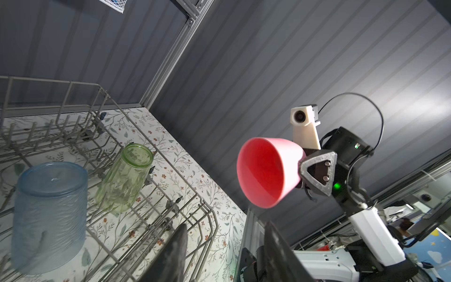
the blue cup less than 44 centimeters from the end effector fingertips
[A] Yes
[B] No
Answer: [A]
